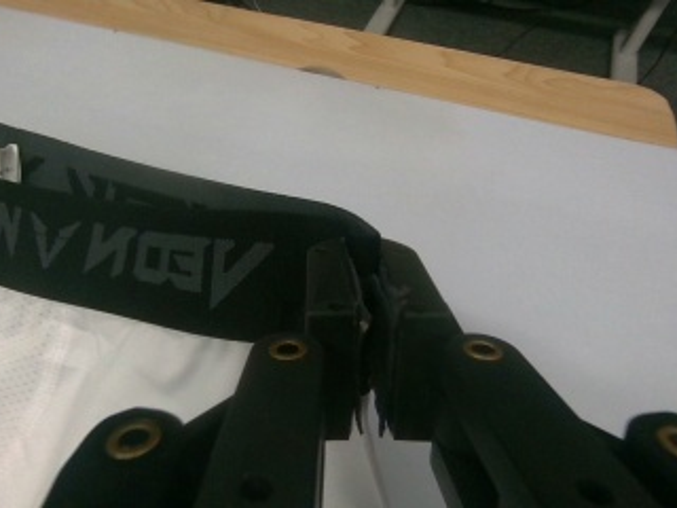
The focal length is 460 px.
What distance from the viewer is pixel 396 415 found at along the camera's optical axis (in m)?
0.080

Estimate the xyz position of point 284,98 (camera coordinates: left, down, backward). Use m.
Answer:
(0.035, -0.099, -0.291)

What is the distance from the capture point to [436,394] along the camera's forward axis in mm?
76

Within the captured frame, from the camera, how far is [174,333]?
0.631 feet

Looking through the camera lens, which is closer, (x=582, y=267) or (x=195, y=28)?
(x=582, y=267)

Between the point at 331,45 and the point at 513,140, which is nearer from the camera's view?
the point at 513,140

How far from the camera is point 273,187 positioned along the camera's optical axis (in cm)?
24.5

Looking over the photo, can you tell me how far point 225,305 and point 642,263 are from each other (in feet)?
0.649

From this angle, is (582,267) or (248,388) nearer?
(248,388)

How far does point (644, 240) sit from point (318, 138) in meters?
0.179

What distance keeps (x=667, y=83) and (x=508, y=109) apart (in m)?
1.399

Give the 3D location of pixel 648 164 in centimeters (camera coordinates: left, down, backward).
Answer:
(-17.6, -5.1, -27.0)

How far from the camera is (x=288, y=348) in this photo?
0.242 feet

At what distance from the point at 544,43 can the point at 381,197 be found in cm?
152.0

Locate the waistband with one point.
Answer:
(127, 248)

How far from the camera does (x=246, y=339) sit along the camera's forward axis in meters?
0.178

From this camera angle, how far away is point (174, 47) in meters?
0.319

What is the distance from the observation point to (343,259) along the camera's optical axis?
0.103 meters
